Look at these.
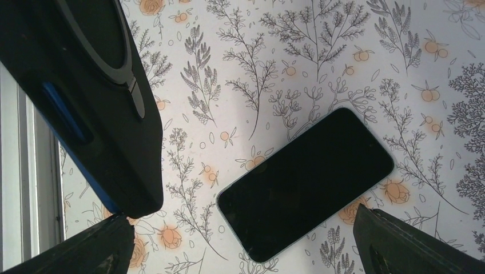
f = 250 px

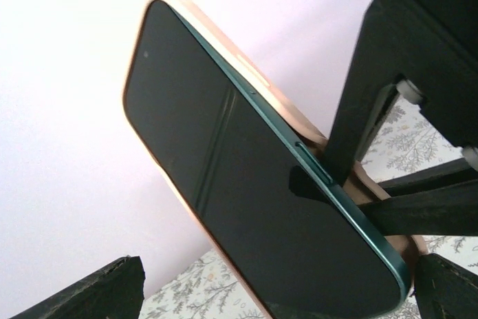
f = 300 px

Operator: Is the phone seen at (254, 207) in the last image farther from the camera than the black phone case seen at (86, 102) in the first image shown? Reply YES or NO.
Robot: YES
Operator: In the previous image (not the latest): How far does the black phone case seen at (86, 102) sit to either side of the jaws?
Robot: left: 4.5 cm
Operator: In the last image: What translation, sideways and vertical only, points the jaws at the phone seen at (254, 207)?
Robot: left: 0.9 cm; up: 0.6 cm
